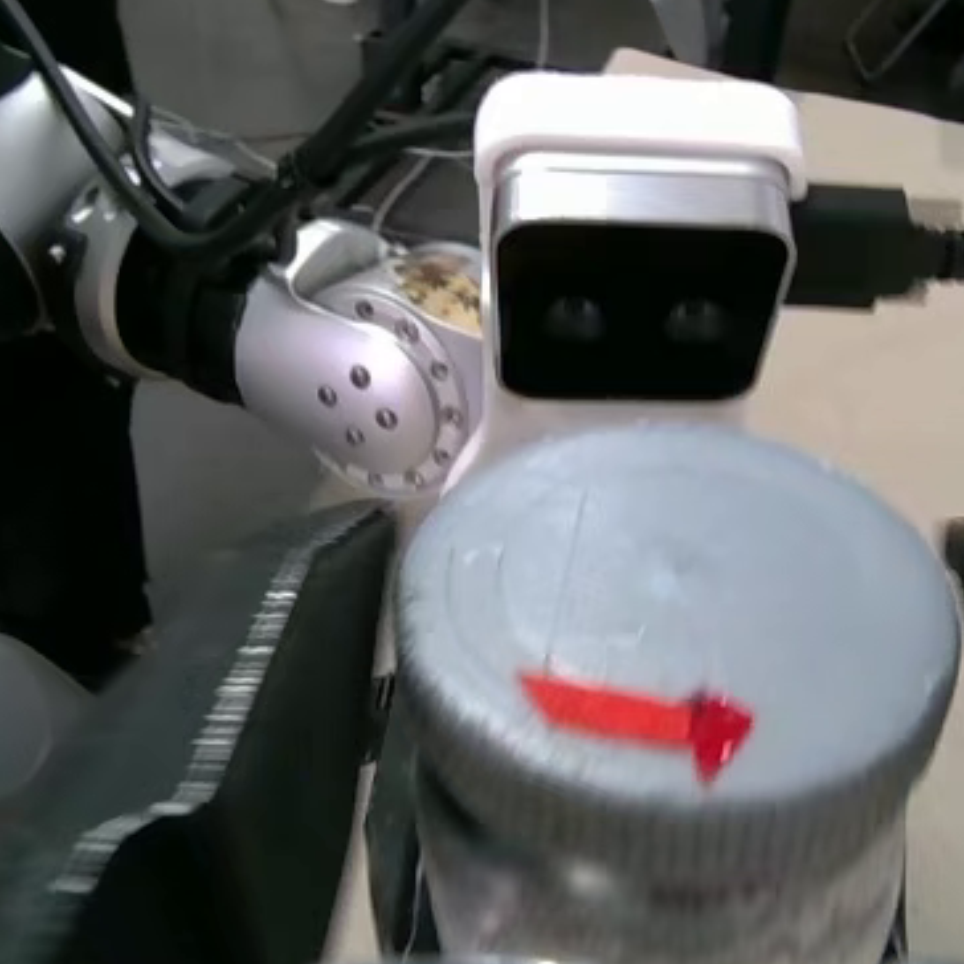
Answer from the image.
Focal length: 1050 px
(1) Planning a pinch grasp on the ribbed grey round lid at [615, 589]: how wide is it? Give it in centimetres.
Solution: 4.2
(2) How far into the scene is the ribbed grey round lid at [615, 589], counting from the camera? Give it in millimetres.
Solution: 79
